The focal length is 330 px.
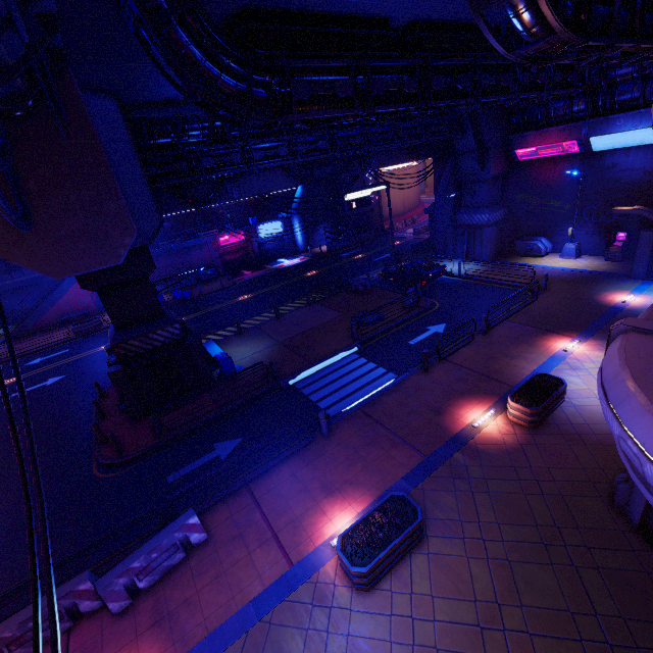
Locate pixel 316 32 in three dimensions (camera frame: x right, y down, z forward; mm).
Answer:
(-270, -8213, 9109)

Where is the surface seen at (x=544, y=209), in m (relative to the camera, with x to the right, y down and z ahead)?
(16.74, -8.98, 25.09)

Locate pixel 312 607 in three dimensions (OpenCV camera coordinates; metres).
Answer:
(-0.31, 6.36, 7.39)

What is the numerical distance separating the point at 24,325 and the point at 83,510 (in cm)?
2871

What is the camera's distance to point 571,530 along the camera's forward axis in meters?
7.88

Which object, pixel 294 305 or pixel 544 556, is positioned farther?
pixel 294 305

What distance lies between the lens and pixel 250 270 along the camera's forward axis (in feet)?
130

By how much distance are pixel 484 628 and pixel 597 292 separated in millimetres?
18873

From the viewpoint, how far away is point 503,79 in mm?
11789

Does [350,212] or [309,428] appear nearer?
[309,428]

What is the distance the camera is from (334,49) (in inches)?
367

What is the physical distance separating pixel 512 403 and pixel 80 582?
515 inches

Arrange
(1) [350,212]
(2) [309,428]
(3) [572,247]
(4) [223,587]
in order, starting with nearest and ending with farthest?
(4) [223,587], (2) [309,428], (3) [572,247], (1) [350,212]

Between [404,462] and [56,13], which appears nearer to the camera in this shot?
[56,13]

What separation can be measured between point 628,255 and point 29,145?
31.1 metres

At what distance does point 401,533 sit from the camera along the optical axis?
7820 mm

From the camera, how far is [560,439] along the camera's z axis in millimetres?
10219

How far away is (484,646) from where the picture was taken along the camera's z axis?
20.7 feet

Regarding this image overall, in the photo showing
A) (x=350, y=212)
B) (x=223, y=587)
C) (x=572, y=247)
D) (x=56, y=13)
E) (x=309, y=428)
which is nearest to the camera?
(x=56, y=13)

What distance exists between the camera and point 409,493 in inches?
373

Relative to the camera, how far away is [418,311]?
20422 millimetres

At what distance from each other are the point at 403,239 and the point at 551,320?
26.1 meters

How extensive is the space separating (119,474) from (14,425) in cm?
1235
